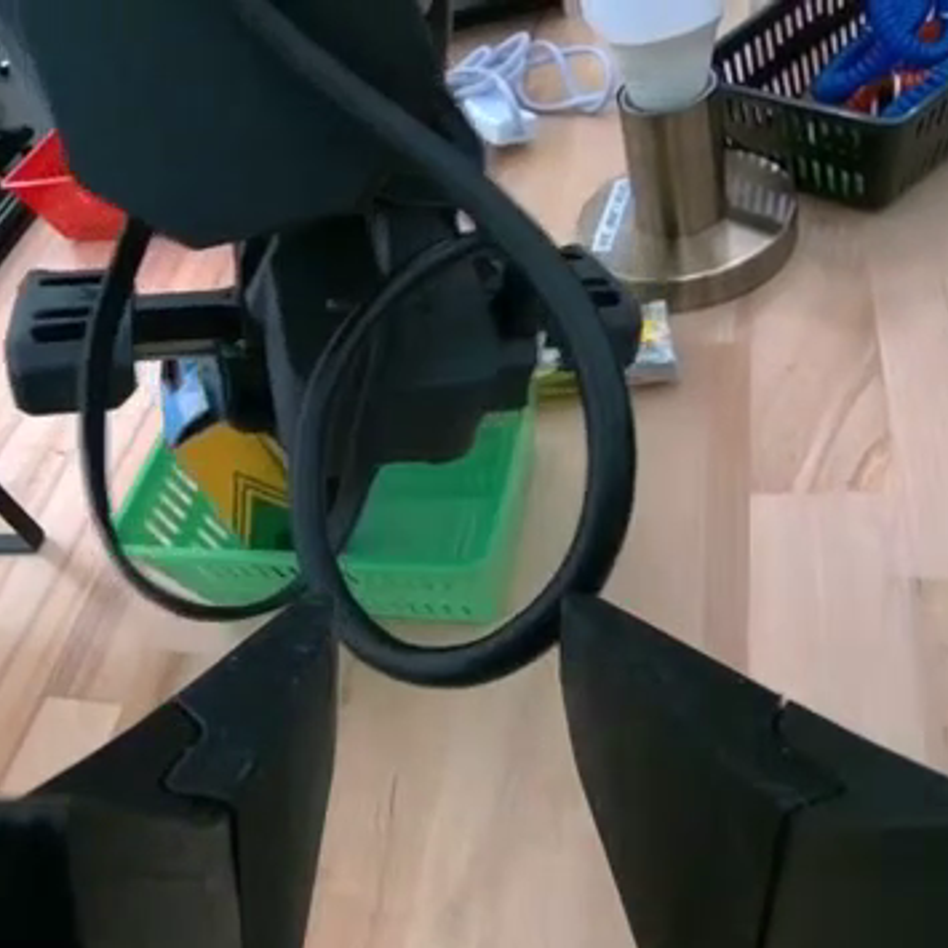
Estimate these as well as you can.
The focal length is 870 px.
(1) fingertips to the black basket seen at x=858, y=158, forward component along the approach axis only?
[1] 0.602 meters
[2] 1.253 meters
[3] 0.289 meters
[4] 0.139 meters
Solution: 3
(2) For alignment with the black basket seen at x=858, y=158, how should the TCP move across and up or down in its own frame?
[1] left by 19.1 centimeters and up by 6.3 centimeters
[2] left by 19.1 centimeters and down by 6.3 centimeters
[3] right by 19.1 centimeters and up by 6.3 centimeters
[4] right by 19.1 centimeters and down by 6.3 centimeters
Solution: 3
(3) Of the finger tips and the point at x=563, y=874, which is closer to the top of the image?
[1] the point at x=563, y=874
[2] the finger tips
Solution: 2
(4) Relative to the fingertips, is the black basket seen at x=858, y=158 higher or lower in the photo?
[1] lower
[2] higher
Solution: 2
